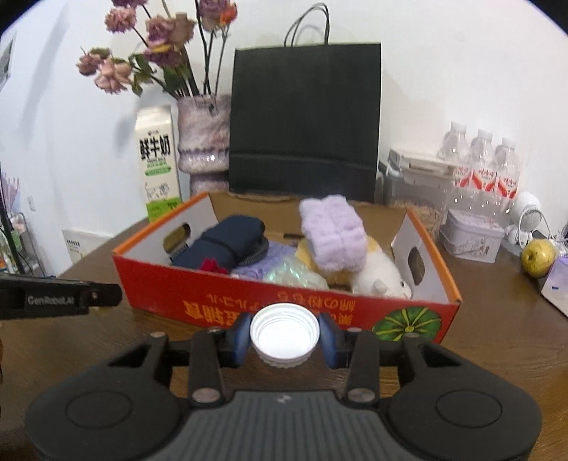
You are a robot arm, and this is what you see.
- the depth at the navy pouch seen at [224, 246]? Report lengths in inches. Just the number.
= 11.8
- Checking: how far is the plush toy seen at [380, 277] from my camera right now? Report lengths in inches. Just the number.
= 9.7
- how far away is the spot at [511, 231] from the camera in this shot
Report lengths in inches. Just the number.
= 16.1
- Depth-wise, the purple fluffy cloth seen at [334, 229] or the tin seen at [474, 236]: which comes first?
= purple fluffy cloth
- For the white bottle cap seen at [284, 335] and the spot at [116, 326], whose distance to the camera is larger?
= spot at [116, 326]
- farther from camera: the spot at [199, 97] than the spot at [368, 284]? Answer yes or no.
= yes
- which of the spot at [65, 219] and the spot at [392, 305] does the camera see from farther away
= spot at [65, 219]
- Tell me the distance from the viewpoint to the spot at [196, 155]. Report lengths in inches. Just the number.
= 17.1
